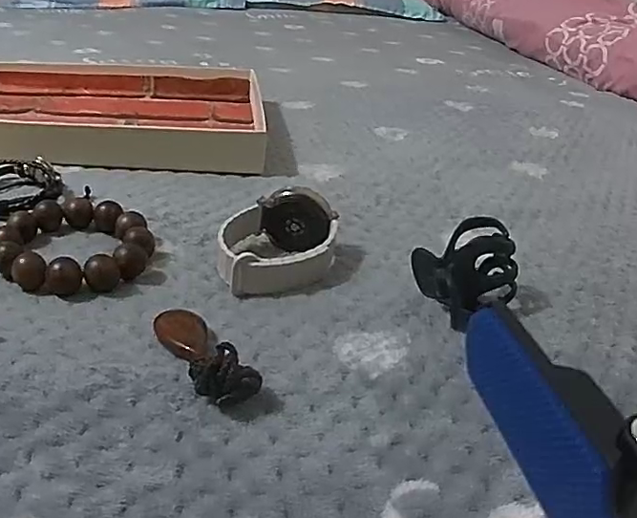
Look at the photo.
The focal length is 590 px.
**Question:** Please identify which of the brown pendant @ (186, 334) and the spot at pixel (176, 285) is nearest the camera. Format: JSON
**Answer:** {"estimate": "brown pendant @ (186, 334)"}

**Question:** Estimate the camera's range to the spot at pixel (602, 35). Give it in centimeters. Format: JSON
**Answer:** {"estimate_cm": 93.2}

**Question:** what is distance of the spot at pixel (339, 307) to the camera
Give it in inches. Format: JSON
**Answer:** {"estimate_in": 11.9}

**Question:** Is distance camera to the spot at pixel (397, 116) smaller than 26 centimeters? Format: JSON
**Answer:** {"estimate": false}

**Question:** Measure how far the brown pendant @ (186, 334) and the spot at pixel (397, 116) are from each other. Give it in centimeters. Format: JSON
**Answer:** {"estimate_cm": 44.6}

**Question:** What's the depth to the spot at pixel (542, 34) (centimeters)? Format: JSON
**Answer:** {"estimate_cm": 108.1}

